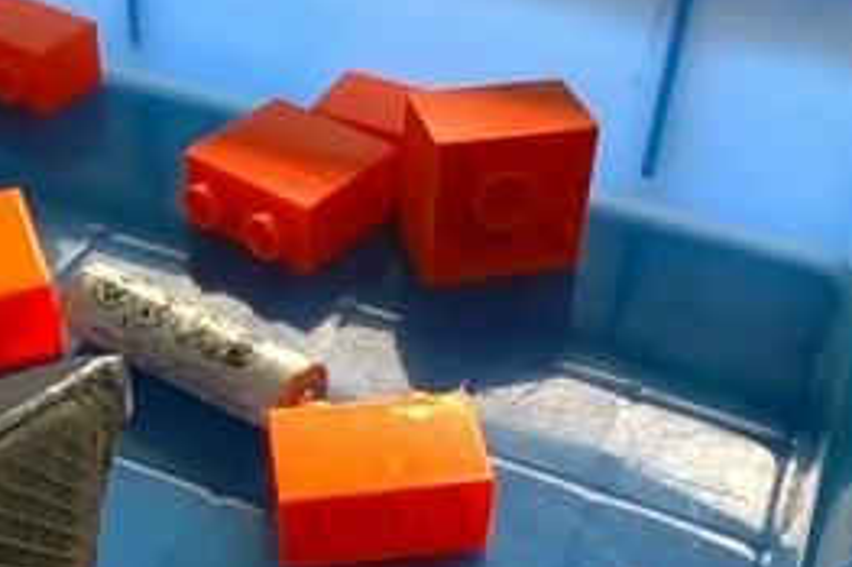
Determine whether the battery at column 199, row 351 is narrower than 3 cm. Answer: yep
Distance of the battery at column 199, row 351 from the lens? Answer: Somewhere near 22 cm.
